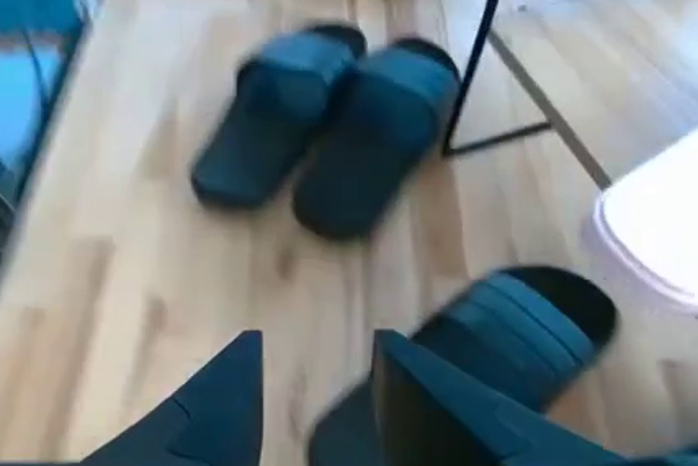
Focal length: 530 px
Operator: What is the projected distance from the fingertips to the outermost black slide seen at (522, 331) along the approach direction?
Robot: about 21.8cm
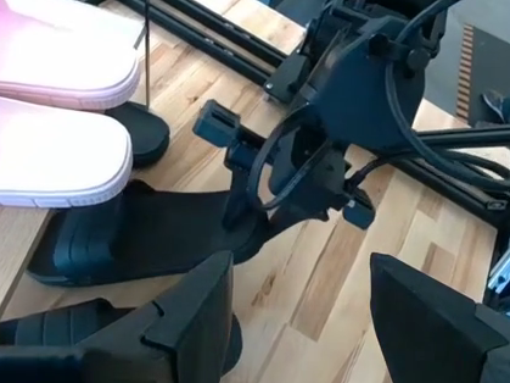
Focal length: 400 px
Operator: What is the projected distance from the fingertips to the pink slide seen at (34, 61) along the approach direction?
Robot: about 25.1cm
